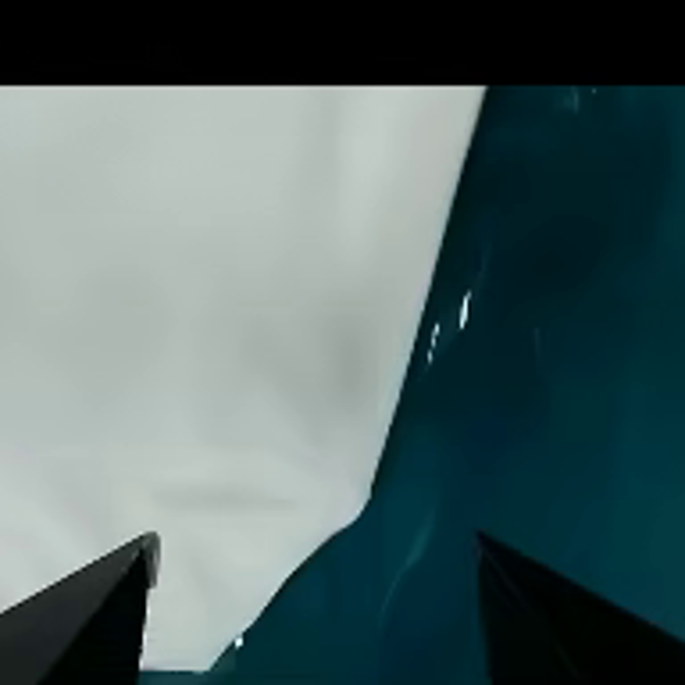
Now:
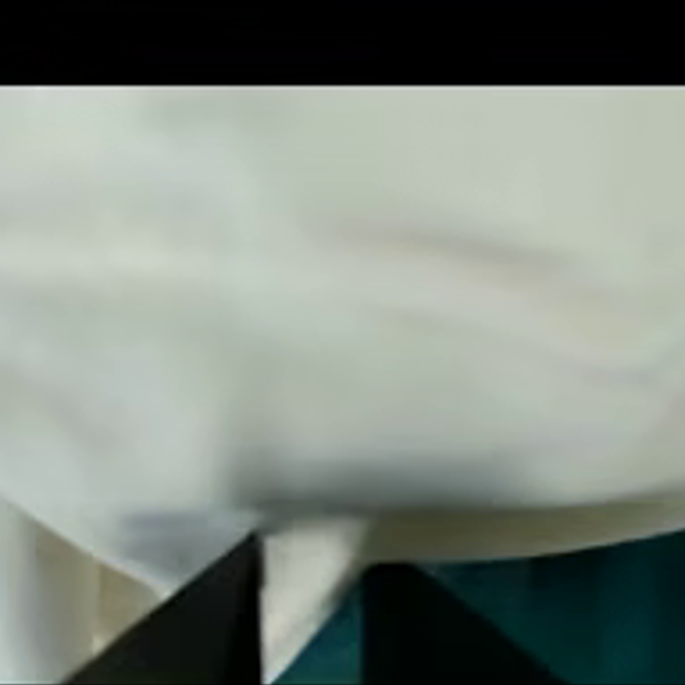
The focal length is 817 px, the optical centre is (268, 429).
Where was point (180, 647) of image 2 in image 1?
on the gripper
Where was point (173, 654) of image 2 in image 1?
on the gripper
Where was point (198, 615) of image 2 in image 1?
on the gripper
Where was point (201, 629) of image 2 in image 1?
on the gripper
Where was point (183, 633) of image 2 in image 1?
on the gripper
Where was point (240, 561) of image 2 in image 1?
on the gripper
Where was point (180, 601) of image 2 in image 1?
on the gripper
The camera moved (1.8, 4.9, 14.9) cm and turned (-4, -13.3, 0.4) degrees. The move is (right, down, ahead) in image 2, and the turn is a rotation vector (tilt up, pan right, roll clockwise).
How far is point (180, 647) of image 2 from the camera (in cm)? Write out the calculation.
Same point in image 1: it moves with the camera, so can't triangulate
Depth by eye ~ 11.5 cm
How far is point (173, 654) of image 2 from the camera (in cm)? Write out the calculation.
Same point in image 1: it moves with the camera, so can't triangulate
Depth by eye ~ 11.3 cm
